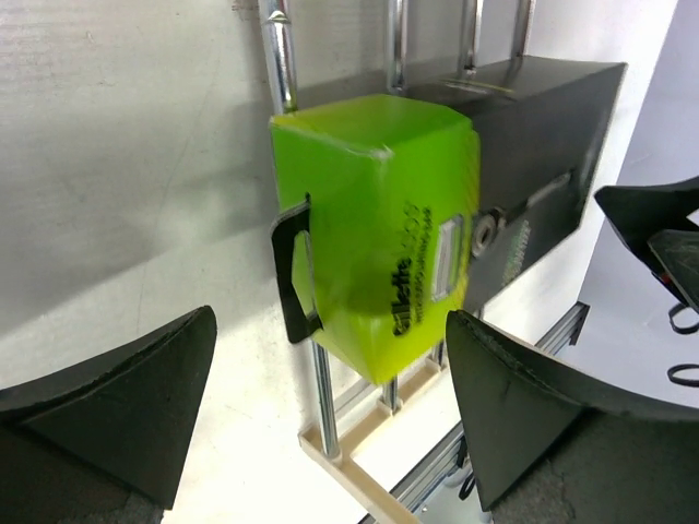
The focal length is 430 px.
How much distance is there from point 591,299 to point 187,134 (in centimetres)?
83.1

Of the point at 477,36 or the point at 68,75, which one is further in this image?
the point at 477,36

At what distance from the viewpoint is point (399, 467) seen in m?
0.451

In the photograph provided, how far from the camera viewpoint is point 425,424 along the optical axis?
456mm

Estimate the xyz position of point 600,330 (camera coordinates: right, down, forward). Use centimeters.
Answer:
(48.2, 12.0, 81.1)

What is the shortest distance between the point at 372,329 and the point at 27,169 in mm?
120

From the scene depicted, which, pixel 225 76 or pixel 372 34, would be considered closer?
pixel 225 76

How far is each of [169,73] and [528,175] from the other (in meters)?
0.148

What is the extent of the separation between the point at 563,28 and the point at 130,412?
0.406m

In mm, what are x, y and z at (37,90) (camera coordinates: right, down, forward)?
(-91, -52, 125)

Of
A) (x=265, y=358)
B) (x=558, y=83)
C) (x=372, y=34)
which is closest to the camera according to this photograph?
(x=558, y=83)

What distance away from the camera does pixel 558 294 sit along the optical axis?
65.3 cm

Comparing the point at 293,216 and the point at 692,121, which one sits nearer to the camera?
the point at 293,216

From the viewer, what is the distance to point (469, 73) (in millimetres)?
212

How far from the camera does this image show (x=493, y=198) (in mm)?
169

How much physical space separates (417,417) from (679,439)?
16.17 inches

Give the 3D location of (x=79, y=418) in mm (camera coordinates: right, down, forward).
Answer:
(-46, 26, 73)

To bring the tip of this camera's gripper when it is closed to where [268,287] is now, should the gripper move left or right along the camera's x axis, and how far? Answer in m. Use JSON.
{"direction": "left", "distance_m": 0.035}

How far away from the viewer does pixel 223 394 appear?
0.226 meters

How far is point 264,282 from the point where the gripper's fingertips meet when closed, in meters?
0.077

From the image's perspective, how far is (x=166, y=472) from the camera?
0.356 ft

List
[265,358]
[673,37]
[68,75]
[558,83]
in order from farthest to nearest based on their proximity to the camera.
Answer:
[673,37]
[265,358]
[558,83]
[68,75]

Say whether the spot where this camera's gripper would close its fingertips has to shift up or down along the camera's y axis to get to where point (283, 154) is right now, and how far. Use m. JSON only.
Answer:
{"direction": "up", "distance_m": 0.056}

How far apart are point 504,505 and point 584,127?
19.2cm

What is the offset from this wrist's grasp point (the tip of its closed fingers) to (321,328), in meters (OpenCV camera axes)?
(-0.005, 0.007, 0.019)

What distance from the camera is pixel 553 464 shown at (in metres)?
0.073

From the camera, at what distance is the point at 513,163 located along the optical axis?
0.172 metres
